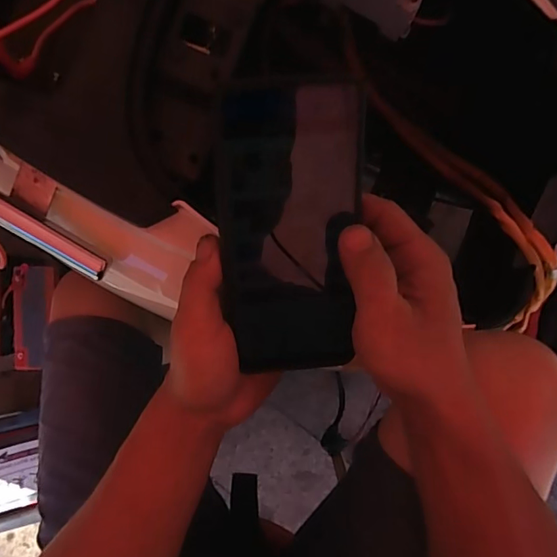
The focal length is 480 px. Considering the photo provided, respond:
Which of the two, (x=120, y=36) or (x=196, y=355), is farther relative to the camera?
(x=120, y=36)

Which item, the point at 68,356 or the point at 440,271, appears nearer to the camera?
the point at 440,271

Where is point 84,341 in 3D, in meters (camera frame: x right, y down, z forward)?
(-0.199, 0.064, 0.483)

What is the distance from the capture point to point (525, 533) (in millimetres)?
259

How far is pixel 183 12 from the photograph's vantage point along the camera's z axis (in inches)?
12.46

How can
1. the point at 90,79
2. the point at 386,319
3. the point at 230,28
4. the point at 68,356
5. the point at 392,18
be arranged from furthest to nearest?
the point at 68,356
the point at 392,18
the point at 230,28
the point at 90,79
the point at 386,319

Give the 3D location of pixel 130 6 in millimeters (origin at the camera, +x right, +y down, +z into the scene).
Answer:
(-89, -163, 290)

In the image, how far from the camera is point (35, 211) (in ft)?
1.033

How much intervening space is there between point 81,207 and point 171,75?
10.7cm

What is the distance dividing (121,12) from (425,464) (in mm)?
325

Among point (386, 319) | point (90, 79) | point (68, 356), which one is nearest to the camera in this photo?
point (386, 319)

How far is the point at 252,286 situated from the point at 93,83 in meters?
0.157

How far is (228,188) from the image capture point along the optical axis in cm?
25.5

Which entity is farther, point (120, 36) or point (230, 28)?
point (230, 28)

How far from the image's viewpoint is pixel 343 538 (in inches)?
14.84

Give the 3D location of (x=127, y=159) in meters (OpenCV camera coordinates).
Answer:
(-0.092, -0.073, 0.293)

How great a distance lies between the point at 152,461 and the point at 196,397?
0.053 m

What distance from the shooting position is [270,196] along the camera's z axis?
0.839ft

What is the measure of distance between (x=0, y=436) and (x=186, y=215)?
795 mm

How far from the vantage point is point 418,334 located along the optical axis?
0.243 meters

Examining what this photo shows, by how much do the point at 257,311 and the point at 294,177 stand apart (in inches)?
3.15

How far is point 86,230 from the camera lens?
329 mm

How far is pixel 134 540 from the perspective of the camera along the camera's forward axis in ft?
0.906
